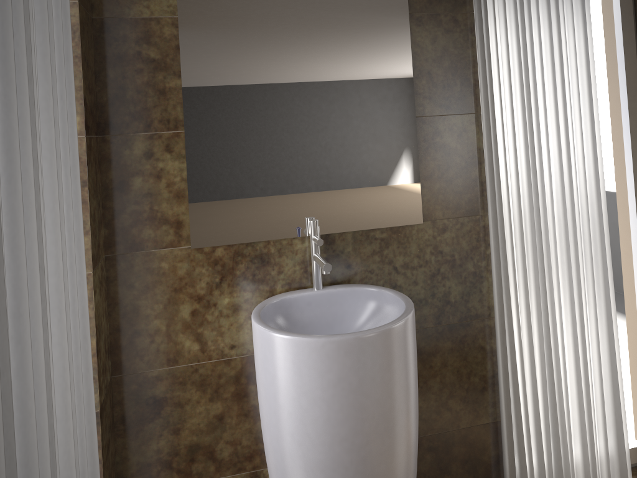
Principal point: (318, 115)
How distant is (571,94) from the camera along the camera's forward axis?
6.47ft

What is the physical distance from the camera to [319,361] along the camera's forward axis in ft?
4.27

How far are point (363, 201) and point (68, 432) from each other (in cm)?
108

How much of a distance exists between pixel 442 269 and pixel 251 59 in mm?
960

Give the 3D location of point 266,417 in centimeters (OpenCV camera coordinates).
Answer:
(-14, 79, 141)

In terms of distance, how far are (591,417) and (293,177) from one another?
4.49 feet

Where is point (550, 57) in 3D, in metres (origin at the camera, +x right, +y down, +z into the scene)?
(0.83, -0.21, 1.93)

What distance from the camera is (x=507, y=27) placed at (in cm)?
193

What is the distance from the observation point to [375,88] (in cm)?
181

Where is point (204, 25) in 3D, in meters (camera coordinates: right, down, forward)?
(-0.36, -0.28, 1.69)

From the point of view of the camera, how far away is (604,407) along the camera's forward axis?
6.28 ft

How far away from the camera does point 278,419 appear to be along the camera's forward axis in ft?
4.46

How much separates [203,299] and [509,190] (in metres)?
1.10

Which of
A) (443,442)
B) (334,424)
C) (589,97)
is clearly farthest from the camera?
(589,97)

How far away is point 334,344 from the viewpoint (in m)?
1.30

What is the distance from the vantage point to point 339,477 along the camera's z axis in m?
1.30

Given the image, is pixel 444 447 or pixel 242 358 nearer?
pixel 242 358

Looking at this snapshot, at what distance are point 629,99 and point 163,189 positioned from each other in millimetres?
1828

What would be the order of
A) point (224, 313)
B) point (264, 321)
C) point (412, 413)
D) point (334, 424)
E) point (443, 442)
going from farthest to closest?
point (443, 442) > point (224, 313) > point (264, 321) > point (412, 413) > point (334, 424)

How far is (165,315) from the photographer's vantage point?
1634mm

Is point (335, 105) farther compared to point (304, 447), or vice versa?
point (335, 105)

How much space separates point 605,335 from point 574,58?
100cm
